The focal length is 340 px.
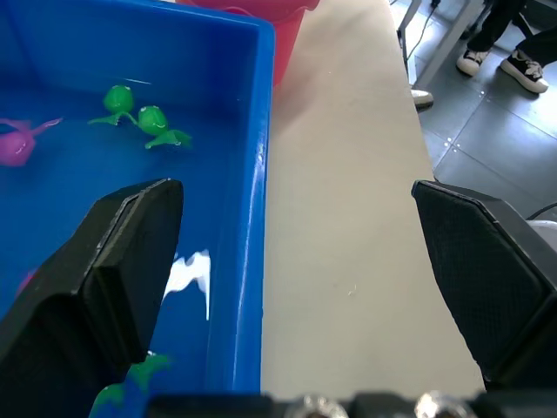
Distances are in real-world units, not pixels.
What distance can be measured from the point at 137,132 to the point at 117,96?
0.025 metres

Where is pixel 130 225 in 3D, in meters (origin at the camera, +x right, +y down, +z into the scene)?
(-0.028, 0.004, 0.066)

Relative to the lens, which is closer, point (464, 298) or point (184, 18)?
point (464, 298)

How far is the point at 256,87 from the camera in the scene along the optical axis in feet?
0.604

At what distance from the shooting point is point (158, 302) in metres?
0.079

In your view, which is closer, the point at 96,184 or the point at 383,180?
the point at 96,184

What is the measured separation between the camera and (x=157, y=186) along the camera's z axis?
82mm

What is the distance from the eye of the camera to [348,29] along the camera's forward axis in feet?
1.371

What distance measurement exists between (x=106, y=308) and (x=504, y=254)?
73mm

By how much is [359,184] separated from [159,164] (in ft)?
0.487

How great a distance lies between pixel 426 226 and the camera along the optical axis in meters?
0.094

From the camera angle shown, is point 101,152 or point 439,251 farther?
point 101,152

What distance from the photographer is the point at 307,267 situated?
21.9cm

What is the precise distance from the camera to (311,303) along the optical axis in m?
0.205

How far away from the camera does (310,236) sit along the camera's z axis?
0.233 meters

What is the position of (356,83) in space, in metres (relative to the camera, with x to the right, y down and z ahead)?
(0.081, -0.126, 0.353)

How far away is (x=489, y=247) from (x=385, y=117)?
285 millimetres

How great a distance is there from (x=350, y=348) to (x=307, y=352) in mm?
25

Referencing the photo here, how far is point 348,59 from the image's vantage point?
1.233 ft

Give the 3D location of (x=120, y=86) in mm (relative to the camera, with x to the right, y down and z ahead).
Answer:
(-102, -78, 222)

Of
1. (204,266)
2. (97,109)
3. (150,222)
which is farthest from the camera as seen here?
(97,109)

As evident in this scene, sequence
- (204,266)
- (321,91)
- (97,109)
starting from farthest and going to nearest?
1. (321,91)
2. (97,109)
3. (204,266)

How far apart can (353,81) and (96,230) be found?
0.337m
